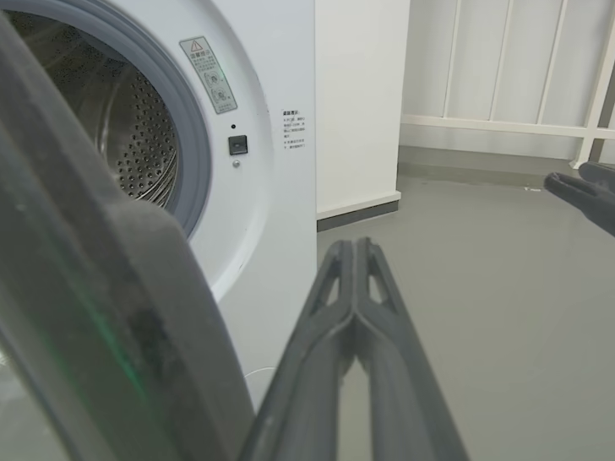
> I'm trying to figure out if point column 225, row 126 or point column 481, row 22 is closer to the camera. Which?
Point column 225, row 126.
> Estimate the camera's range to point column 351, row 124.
1.22 metres.
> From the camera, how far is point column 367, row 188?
1.34 metres.
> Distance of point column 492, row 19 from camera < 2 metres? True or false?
True.
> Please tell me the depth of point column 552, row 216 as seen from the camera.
1.33 metres.
